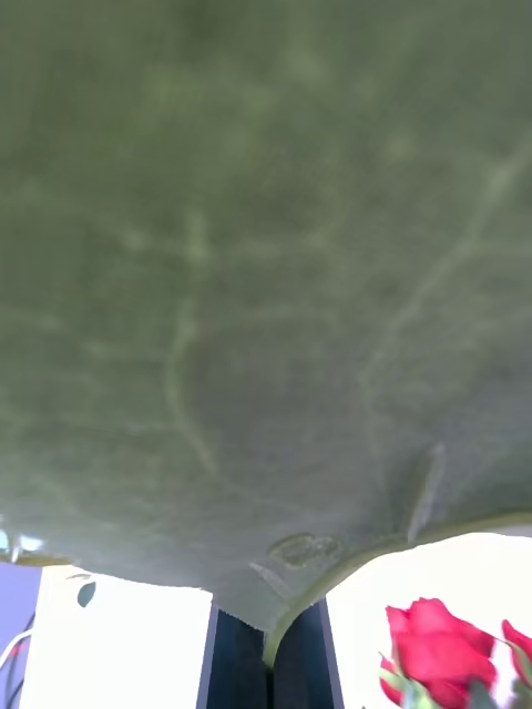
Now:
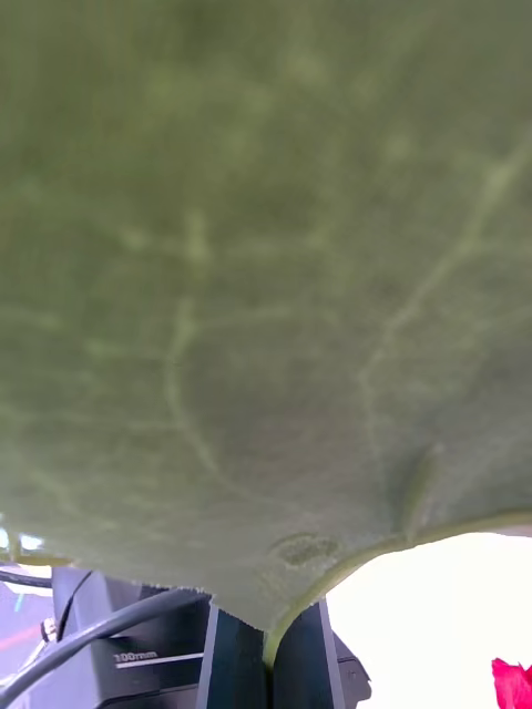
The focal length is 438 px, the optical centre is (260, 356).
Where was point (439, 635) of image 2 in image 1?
[350, 601]
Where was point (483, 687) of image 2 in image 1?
[382, 635]
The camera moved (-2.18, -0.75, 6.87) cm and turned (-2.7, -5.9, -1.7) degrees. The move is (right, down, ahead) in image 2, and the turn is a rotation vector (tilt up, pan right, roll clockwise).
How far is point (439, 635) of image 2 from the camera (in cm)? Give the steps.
Same point in image 1: (350, 601)
Lens distortion: small
With the camera's turn undone = (350, 601) rotated by (2.7, 5.9, 1.7) degrees = (388, 584)
Parallax in x = 388 - 439 = -51 px
Pixels from centre = 388 - 260 = 128 px
Depth = (focal length * move right - pixels from centre * move ahead) / parallax = (438 * (-2.18) - 128 * 6.87) / (-51) = (-954.84 - 879.36) / (-51) = -1834.2 / (-51) = 36.0 cm
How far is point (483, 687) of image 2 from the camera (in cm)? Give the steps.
Same point in image 1: (382, 635)
Lens distortion: too large to triangulate
Estimated depth ≈ 31.8 cm
